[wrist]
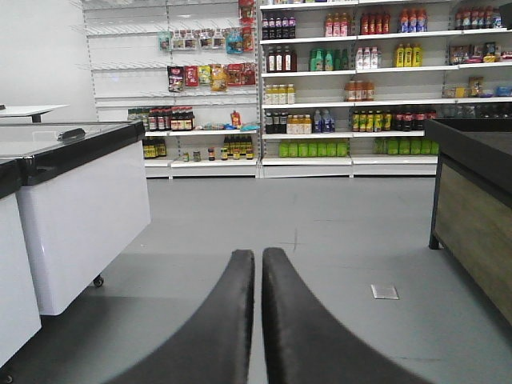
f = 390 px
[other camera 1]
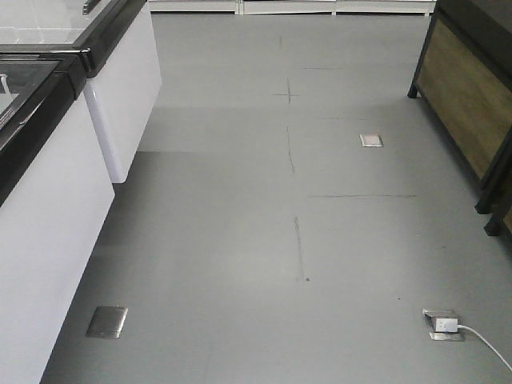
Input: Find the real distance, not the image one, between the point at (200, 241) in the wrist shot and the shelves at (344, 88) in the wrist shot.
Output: 2.29 metres
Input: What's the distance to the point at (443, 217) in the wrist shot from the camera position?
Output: 2.10 metres
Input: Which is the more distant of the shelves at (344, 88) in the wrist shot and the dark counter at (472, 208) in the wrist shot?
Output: the shelves
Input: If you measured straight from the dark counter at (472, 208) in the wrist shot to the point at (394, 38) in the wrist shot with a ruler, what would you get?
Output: 2.42 metres
